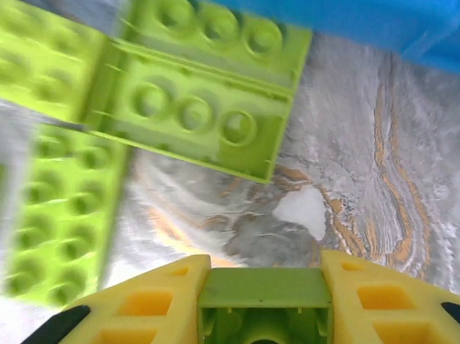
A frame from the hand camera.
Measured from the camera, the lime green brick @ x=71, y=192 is 4 in away.
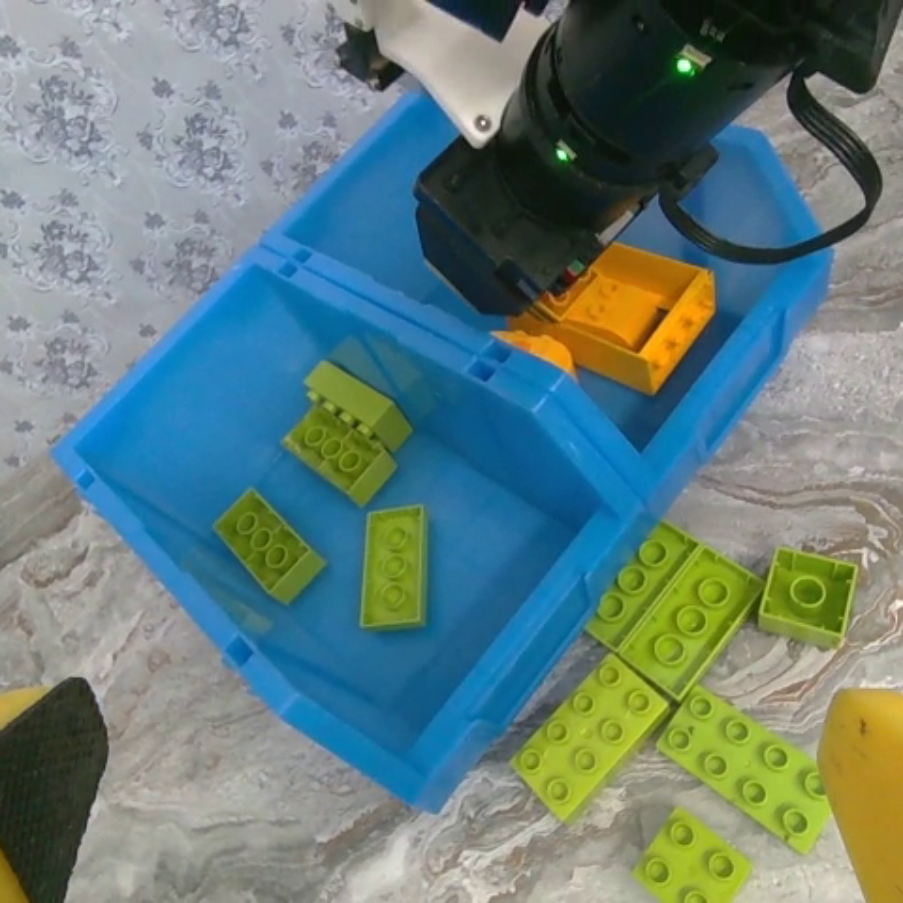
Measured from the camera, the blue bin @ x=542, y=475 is 13 in away.
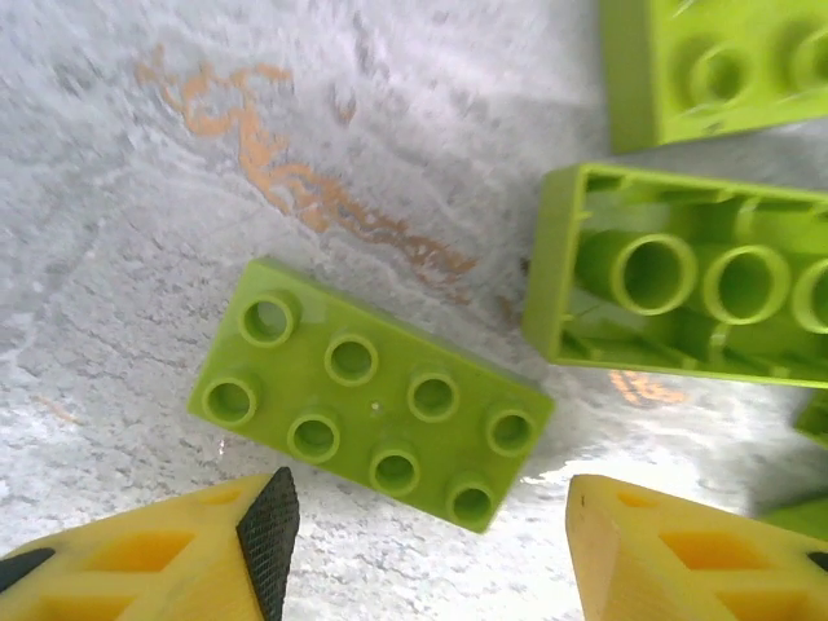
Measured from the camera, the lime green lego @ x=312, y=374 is 4 in away.
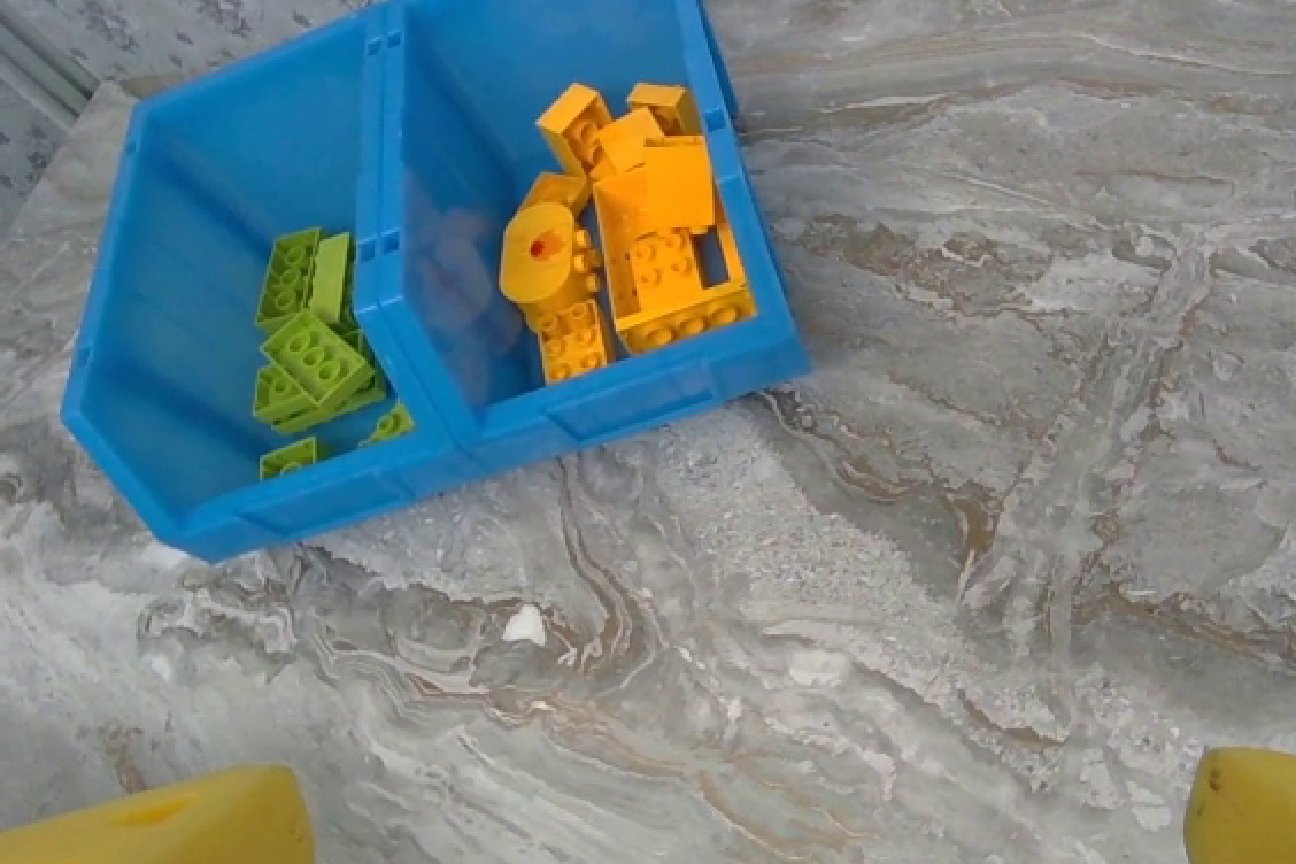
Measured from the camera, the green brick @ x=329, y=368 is 18 in away.
